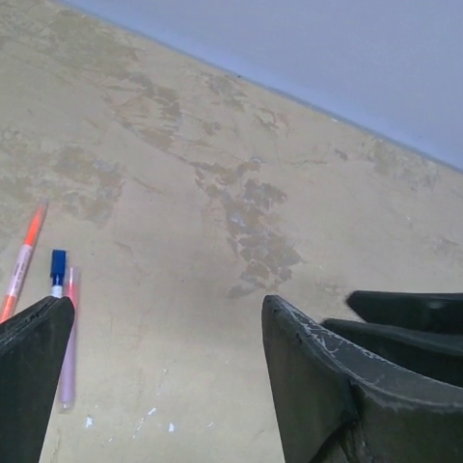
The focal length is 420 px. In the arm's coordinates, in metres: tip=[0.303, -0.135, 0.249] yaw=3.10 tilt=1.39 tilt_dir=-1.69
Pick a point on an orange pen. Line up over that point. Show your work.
Orange pen: pixel (25, 255)
Where the gripper would land: (66, 400)
Gap right in the image ≈ -0.054 m
Gap up in the image ≈ 0.116 m
Image right, in the arm's axes = (cos(yaw), sin(yaw)) = (cos(3.10), sin(3.10)) = (-0.999, 0.042)
Image up, in the arm's axes = (-sin(yaw), cos(yaw)) = (-0.042, -0.999)
Move = gap right × image right + gap up × image up = -0.054 × (-0.999, 0.042) + 0.116 × (-0.042, -0.999) = (0.049, -0.118) m
Target = tip + move = (0.303, -0.135) + (0.049, -0.118) = (0.352, -0.253) m
Length of the move = √(0.049² + (-0.118)²) = 0.128 m
Lined up before moving (within 0.02 m)? 0.128 ≥ 0.02, so no
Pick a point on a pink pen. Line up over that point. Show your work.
Pink pen: pixel (73, 275)
Where the gripper would land: (66, 400)
Gap right in the image ≈ -0.009 m
Gap up in the image ≈ 0.107 m
Image right, in the arm's axes = (cos(yaw), sin(yaw)) = (cos(3.10), sin(3.10)) = (-0.999, 0.042)
Image up, in the arm's axes = (-sin(yaw), cos(yaw)) = (-0.042, -0.999)
Move = gap right × image right + gap up × image up = -0.009 × (-0.999, 0.042) + 0.107 × (-0.042, -0.999) = (0.004, -0.107) m
Target = tip + move = (0.303, -0.135) + (0.004, -0.107) = (0.307, -0.242) m
Length of the move = √(0.004² + (-0.107)²) = 0.107 m
Lined up before moving (within 0.02 m)? 0.107 ≥ 0.02, so no
